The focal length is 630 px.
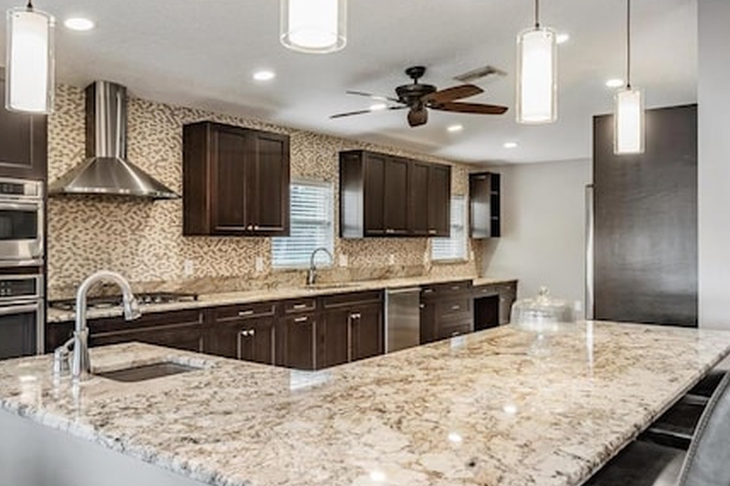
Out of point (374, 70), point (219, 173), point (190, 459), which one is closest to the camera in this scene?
point (190, 459)

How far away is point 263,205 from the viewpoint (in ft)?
18.5

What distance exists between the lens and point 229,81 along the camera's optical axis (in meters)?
4.68

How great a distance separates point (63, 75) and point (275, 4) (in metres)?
2.01

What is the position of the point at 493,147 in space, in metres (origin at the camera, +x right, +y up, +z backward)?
(1.59, 1.17, -7.75)

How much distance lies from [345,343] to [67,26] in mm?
3578

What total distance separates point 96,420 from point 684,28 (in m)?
3.86

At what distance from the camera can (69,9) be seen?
3241 mm

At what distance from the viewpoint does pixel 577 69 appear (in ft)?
14.8

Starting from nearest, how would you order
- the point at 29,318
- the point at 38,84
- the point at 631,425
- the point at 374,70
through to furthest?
the point at 631,425, the point at 38,84, the point at 29,318, the point at 374,70

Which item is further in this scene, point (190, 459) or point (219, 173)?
point (219, 173)

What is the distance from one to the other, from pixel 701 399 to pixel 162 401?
79.5 inches

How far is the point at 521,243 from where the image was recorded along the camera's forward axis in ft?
30.6

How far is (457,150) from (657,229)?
12.3 feet

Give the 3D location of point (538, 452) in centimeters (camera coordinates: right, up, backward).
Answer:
(32, -39, -117)

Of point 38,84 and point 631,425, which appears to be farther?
point 38,84

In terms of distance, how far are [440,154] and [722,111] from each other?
4.96 metres

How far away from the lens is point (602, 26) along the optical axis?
3646 mm

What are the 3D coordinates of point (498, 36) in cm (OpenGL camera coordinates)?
(80, 123, -379)

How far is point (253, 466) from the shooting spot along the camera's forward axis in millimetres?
1099

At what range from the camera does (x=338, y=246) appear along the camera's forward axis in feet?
22.9

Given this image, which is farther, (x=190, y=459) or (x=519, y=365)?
(x=519, y=365)

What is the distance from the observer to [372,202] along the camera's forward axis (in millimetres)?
6853
